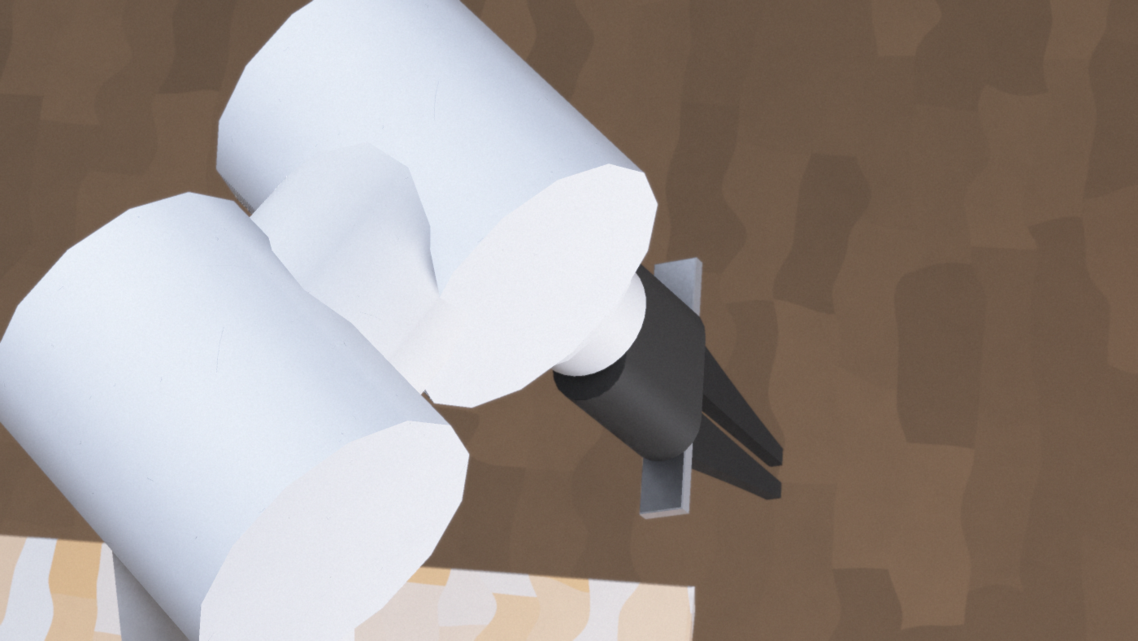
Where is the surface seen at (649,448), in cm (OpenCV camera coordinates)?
(2.9, 4.7, 115.2)

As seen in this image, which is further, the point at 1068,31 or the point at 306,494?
the point at 1068,31

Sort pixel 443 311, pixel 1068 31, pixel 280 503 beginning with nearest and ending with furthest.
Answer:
1. pixel 280 503
2. pixel 443 311
3. pixel 1068 31

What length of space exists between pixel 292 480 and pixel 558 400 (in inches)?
66.18

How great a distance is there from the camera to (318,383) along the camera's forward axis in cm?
90.7

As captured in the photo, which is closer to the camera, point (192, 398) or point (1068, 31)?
point (192, 398)

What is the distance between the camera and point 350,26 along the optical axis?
1.016 metres

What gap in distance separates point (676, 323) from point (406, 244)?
0.671 ft

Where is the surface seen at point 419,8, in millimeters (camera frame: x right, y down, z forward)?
(-49, -101, 1026)

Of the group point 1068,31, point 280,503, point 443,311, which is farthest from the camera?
point 1068,31

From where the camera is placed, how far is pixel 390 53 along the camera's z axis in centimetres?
100.9

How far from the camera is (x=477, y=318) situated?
3.286 feet

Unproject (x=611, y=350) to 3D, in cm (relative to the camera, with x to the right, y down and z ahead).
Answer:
(1.5, 1.0, 110.6)

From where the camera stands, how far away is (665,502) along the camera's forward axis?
115.5 cm

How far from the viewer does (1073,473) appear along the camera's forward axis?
2.507 m

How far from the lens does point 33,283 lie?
8.698 feet

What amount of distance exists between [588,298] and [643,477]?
139 mm

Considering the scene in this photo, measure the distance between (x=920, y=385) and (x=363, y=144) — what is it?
5.268 feet

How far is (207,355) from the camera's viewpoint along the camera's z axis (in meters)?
0.910

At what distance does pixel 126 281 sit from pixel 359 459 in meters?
0.090

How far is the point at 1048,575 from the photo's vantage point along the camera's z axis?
2457 millimetres

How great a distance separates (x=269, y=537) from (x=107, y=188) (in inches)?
72.49

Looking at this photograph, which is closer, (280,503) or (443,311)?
(280,503)
